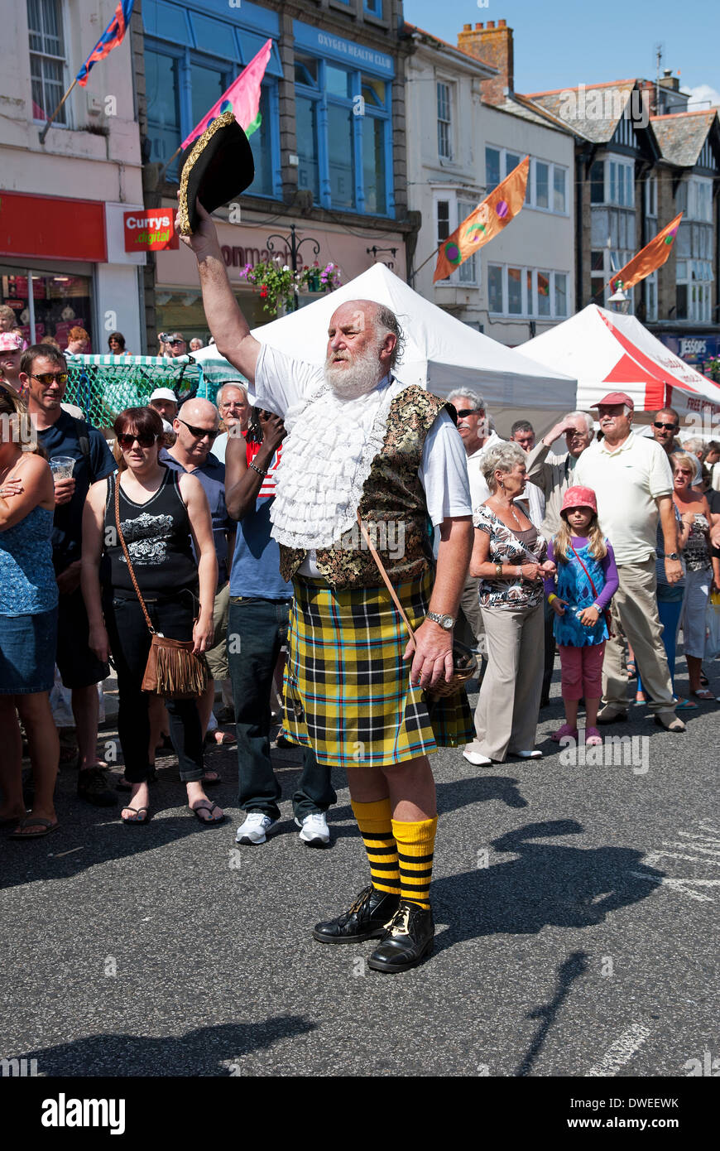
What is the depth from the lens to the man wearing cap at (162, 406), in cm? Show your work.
Opposite edges: (151, 393), (173, 429)
Actual span across the view ≈ 32.5 cm
Apparent span = √((173 − 151)² + (429 − 393)²) = 42 px
Focal length ≈ 1170 px
Depth = focal length × actual span ÷ apparent span = 1170 × 32.5 ÷ 42 = 905.4 cm
